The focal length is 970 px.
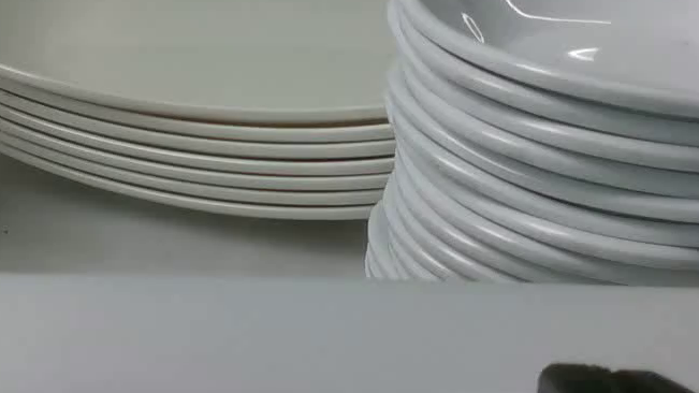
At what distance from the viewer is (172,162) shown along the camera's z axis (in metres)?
0.370

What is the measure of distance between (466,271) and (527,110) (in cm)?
4.6

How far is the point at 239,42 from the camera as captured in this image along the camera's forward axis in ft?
1.480

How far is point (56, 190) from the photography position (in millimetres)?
423

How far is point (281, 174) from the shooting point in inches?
14.36

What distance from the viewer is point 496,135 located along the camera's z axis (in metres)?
0.222

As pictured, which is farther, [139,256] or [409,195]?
[139,256]

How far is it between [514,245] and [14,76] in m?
0.218

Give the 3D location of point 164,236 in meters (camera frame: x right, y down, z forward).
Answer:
(-0.077, 0.017, 0.402)

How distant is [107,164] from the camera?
376 mm

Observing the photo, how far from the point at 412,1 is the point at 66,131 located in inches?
7.33

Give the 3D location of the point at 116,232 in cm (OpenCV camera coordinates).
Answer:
(-9.8, 1.5, 40.2)

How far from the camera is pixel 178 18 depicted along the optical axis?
1.523 feet

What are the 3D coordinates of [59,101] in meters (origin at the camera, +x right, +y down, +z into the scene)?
(-0.112, -0.037, 0.365)

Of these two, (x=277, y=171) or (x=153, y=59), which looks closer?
(x=277, y=171)

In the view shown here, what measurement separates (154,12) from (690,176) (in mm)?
312

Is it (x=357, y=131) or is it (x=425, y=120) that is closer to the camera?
(x=425, y=120)

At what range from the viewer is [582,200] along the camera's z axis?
0.220 metres

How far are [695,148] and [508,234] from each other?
0.044 metres

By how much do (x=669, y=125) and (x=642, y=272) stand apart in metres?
0.036

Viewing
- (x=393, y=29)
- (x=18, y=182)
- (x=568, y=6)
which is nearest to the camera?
(x=393, y=29)

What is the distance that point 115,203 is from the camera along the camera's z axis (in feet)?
1.374

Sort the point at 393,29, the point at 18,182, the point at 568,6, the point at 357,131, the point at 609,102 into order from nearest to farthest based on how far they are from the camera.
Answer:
the point at 609,102, the point at 393,29, the point at 568,6, the point at 357,131, the point at 18,182
